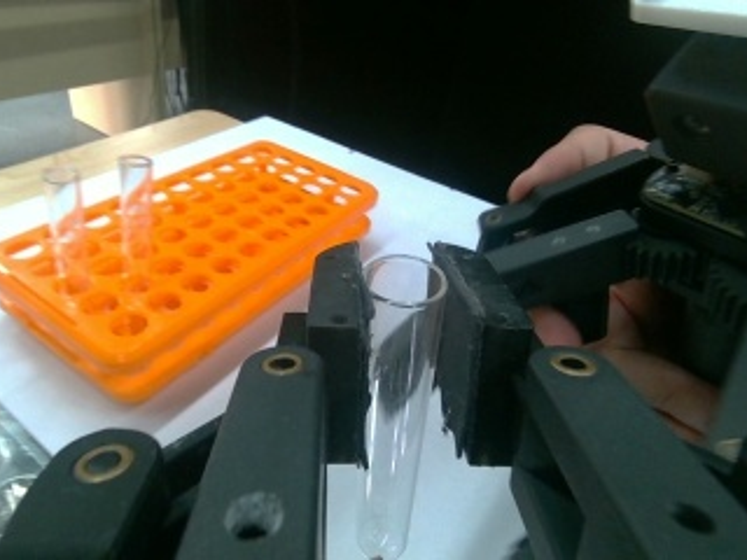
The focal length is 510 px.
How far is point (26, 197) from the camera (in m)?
0.447
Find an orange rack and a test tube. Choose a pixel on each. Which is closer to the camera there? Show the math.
Orange rack: at (257, 206), depth ~ 35.2 cm
Test tube: at (391, 439), depth ~ 10.0 cm
Compare the depths: 10.0 < 35.2
Closer: test tube
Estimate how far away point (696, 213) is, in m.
0.132
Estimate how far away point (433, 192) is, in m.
0.509
